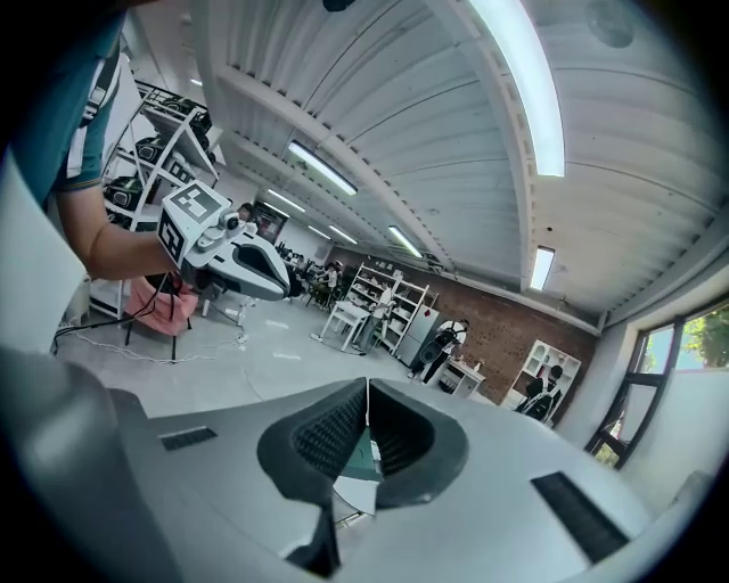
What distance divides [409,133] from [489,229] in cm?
215.3

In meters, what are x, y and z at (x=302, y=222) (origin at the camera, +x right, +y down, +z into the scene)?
(-2.598, -2.869, 6.623)

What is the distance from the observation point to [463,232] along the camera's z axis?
331.9 centimetres

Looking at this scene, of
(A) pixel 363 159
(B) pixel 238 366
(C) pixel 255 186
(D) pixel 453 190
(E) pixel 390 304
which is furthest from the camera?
(C) pixel 255 186

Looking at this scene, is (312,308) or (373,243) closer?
(312,308)

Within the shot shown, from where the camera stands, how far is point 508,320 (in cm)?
385.6

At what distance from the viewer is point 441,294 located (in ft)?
18.326

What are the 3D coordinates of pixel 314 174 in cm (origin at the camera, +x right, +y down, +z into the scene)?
(-135.4, -315.9, 403.0)

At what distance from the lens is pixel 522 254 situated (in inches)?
87.82

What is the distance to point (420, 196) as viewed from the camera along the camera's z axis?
296.1 centimetres

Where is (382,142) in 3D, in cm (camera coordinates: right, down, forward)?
(25.2, -222.7, 209.7)

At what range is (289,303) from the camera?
5181 millimetres

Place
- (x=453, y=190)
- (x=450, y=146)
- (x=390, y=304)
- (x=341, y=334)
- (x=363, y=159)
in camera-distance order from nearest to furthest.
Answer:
(x=450, y=146), (x=453, y=190), (x=363, y=159), (x=390, y=304), (x=341, y=334)

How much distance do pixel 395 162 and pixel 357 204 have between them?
2539mm

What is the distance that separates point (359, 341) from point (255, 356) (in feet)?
9.651

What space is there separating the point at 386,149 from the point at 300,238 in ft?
18.030

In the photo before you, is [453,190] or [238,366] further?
[453,190]

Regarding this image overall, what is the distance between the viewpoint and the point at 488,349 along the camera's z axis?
400.2 cm

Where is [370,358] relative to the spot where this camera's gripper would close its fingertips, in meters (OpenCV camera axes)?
(0.148, 1.643, 4.136)

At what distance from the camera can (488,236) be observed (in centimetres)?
288.0

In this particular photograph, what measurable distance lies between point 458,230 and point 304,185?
4.520 m

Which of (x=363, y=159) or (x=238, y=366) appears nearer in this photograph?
(x=238, y=366)

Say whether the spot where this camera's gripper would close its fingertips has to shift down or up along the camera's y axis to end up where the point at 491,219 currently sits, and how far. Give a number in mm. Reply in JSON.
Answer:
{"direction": "up", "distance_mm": 1279}

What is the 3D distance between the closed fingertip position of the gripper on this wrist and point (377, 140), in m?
3.061

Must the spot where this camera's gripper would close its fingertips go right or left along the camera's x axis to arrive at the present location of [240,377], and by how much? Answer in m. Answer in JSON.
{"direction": "left", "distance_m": 1.496}

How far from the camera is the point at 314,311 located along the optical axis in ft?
18.635

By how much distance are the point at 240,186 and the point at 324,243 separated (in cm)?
428.0
